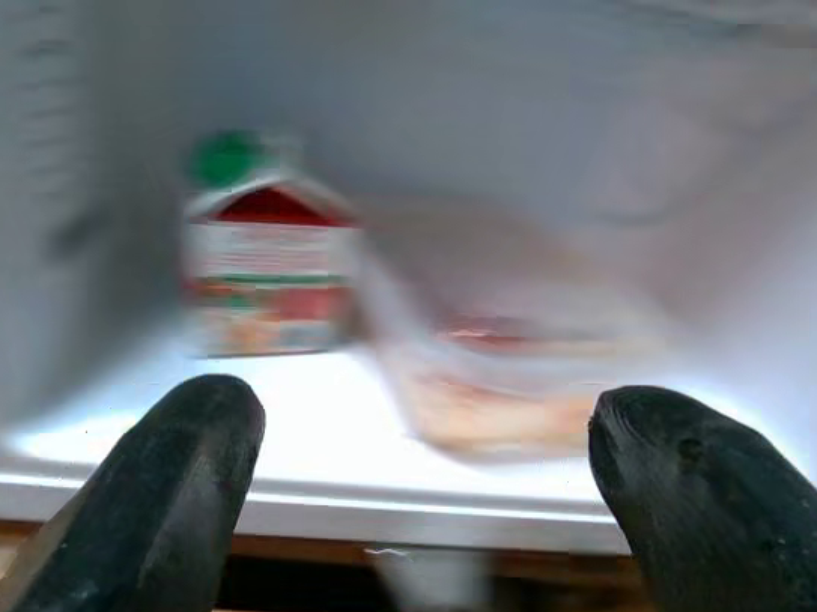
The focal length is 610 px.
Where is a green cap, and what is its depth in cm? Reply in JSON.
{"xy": [227, 157], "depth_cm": 28.1}
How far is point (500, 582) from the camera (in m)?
0.269
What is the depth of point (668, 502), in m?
0.077
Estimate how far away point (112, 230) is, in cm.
31.2
